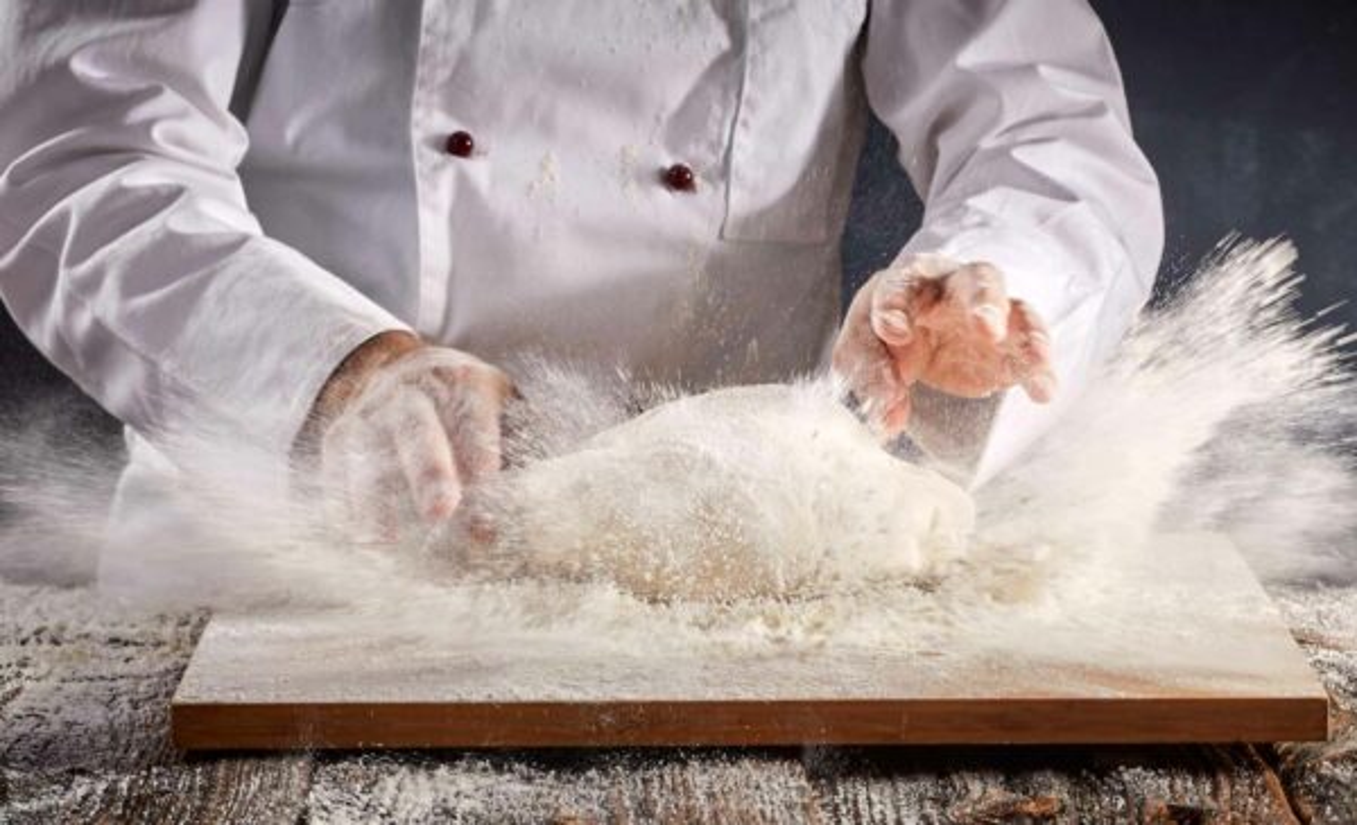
Prompt: distance the wooden plank at (770, 690) and pixel (1263, 68)
(Unit: feet) Round it.
Response: 3 feet

Prompt: Is pixel (912, 489) nearer than 10 feet to the camera or not? (yes/no)
Response: yes

Prompt: Judge whether the dough at (731, 502) lies more than 4 feet away from the camera. (yes/no)
Response: yes

Prompt: Let me know the depth of the wooden plank at (770, 690). (Unit: feet) Round it.
Response: 5 feet

Prompt: For this photo, is pixel (1263, 68) or pixel (1245, 688) closer to the camera?
Response: pixel (1245, 688)

Prompt: Tell me the distance from the viewpoint to pixel (335, 554). (Unit: feet) Round it.
Response: 6 feet

